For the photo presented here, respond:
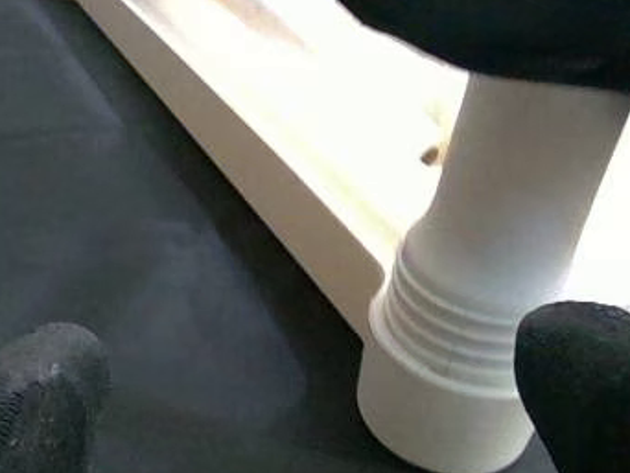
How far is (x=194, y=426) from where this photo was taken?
20.3 cm

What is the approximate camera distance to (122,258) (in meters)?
0.264

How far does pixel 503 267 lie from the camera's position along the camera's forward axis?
0.164 meters

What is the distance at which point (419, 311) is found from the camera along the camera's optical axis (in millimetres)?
181

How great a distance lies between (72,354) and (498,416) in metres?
0.126

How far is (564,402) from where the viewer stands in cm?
9.0

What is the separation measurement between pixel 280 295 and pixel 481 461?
92mm

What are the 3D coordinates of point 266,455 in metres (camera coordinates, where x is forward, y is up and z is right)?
(0.198, -0.059, -0.013)

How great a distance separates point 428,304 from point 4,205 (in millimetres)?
183

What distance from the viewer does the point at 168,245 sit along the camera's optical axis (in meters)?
0.274

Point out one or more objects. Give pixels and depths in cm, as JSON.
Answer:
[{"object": "corner socket", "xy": [481, 372], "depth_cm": 17.8}]

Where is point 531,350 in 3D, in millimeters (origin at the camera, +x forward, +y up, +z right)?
(101, -15, 29)

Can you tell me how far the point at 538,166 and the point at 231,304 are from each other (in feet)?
0.430

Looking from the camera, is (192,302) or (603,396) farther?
(192,302)

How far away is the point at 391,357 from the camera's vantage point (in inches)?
7.44

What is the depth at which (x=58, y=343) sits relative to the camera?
0.284 feet

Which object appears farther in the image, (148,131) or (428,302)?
(148,131)

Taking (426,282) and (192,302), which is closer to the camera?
(426,282)
